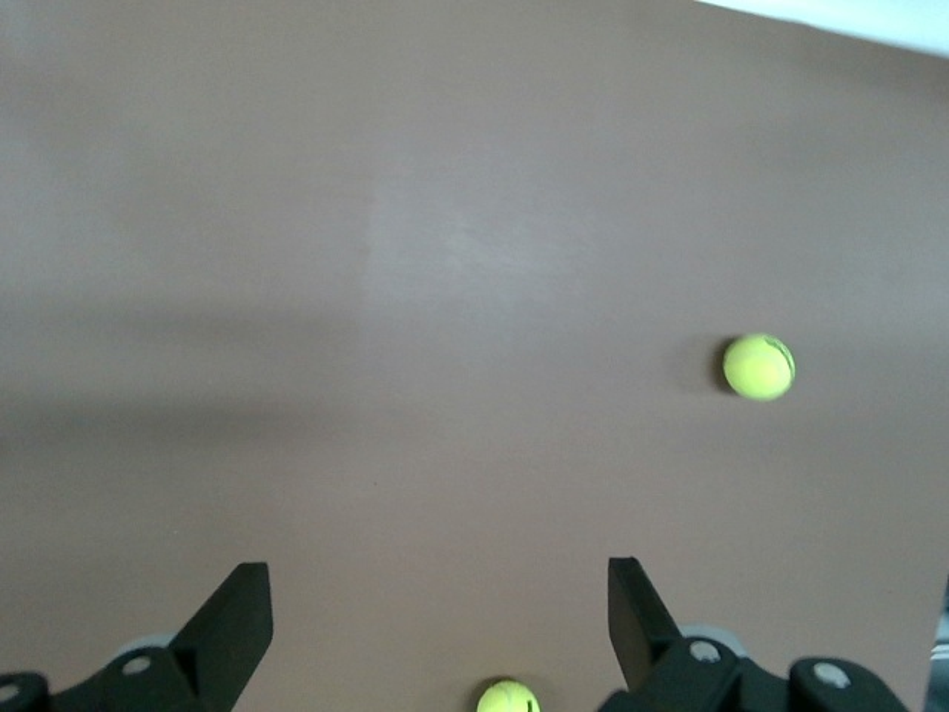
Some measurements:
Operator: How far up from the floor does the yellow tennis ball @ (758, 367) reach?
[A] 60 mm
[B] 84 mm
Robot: [A] 60 mm
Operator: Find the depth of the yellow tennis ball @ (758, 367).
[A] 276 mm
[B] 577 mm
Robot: [B] 577 mm
